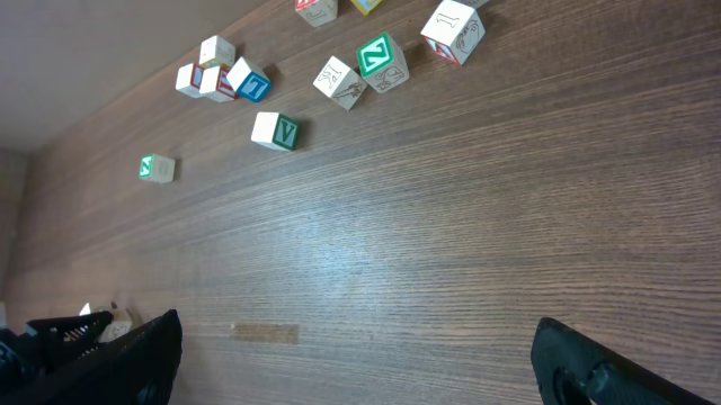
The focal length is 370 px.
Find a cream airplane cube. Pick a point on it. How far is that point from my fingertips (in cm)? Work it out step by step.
Where the fingertips would meet: at (356, 335), depth ~ 9.5 cm
Cream airplane cube: at (339, 82), depth ~ 30.6 cm
Ahead = object depth - fingertip depth = 30.6 - 9.5 = 21.1 cm
Right of the fingertips ~ -1.4 cm
Down from the fingertips ~ -13.5 cm
Distance = sqrt(ahead**2 + right**2 + down**2) = sqrt(21.1**2 + (-1.4)**2 + (-13.5)**2) = 25.1 cm
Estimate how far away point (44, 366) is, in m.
0.346
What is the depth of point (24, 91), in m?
0.591
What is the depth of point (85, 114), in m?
0.669
